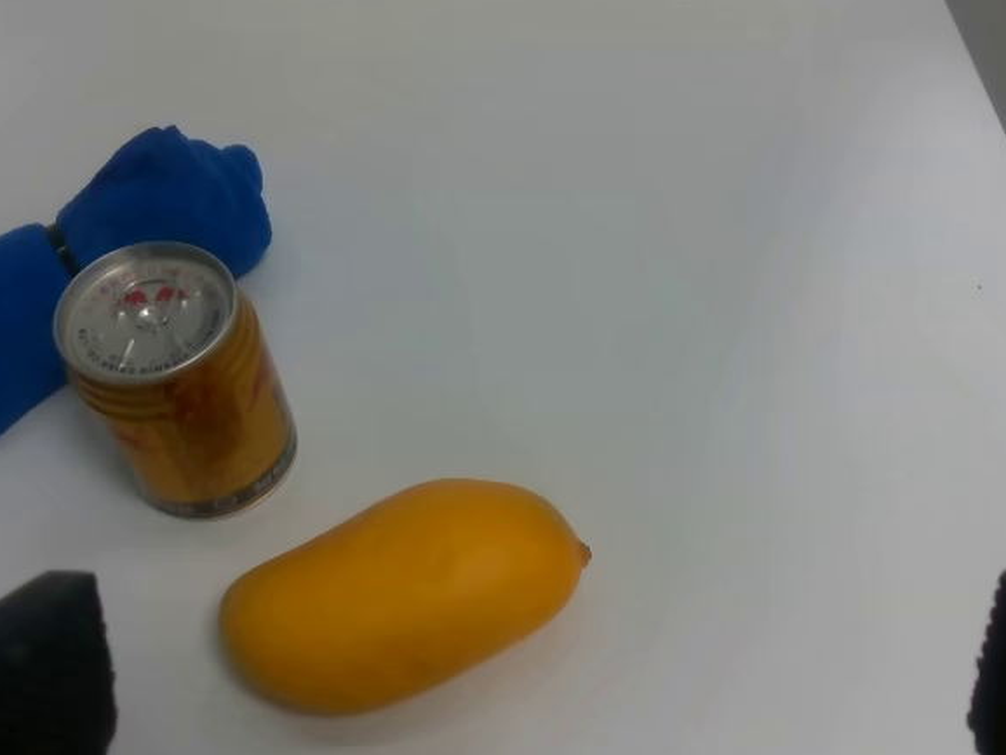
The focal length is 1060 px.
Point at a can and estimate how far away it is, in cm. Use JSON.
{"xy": [154, 327], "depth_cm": 35.5}
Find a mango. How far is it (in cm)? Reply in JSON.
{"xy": [448, 571], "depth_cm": 34.7}
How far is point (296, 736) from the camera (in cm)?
36.7
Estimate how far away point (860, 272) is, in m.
0.500
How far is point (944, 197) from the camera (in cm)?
53.0
